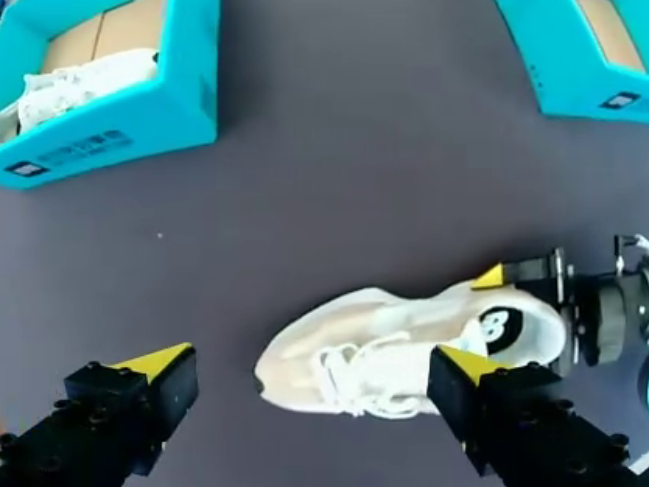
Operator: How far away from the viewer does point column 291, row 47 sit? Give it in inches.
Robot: 13.7 inches.
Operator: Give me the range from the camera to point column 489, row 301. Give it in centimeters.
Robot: 25.1 centimeters.
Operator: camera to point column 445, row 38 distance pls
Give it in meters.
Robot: 0.344 meters.
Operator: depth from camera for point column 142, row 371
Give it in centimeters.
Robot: 8.0 centimeters.
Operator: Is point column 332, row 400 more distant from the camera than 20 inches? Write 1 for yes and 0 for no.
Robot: 0
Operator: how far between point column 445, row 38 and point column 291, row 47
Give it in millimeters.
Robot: 199 millimeters.
